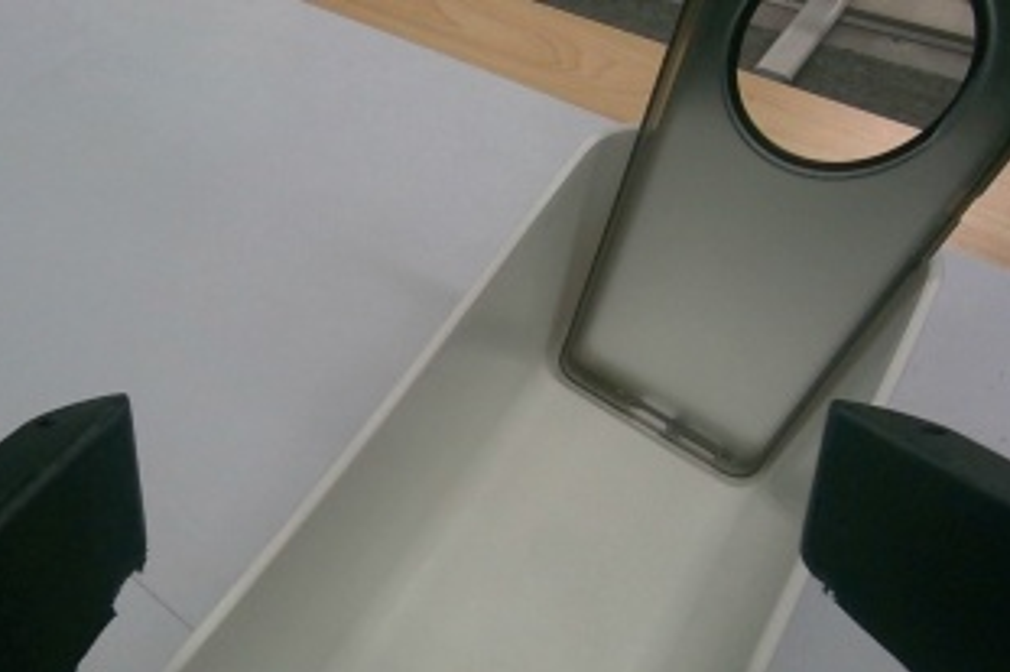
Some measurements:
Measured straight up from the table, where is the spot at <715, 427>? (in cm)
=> 1.5 cm
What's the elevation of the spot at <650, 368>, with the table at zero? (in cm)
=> 2.4 cm
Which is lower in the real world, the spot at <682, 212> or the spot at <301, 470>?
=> The spot at <301, 470>
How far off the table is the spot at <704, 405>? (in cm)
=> 2.2 cm
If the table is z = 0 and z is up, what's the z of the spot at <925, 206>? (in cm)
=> 11.0 cm
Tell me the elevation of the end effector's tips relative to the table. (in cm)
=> 14.0 cm
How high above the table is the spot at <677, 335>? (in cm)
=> 4.1 cm
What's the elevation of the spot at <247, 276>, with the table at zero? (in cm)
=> 0.0 cm
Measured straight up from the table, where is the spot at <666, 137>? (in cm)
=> 10.1 cm
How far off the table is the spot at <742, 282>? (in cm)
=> 7.0 cm
